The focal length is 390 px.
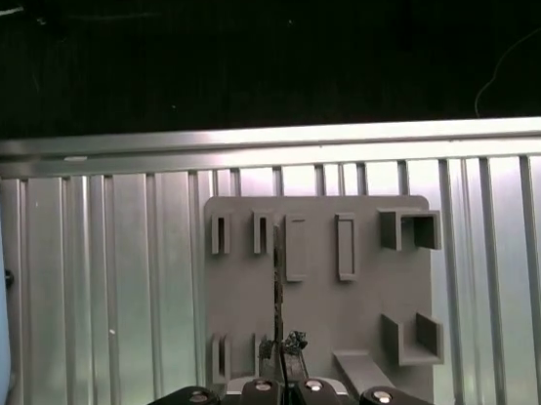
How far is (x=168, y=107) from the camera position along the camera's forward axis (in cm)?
112.2

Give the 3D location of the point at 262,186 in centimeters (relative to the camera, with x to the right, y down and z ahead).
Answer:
(-0.8, -1.5, 36.1)

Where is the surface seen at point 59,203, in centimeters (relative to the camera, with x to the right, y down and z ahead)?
(-19.6, 0.1, 34.9)

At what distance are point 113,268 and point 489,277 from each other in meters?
0.352

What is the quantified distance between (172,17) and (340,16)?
50.9cm

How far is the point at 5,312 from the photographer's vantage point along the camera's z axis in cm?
31.6

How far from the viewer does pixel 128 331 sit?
351 millimetres

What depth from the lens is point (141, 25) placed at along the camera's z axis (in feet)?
3.686

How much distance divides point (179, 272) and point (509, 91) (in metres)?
1.259

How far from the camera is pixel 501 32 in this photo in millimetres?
1212

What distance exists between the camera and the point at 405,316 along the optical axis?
0.358 meters

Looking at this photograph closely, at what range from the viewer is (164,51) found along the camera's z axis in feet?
3.694

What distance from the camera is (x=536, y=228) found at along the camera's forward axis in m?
0.376

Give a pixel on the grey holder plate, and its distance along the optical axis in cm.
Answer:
(363, 338), 35.6 cm

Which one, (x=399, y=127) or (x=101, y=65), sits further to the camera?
(x=101, y=65)

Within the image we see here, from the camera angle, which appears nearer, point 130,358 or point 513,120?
point 130,358

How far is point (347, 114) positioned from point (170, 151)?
0.892 m
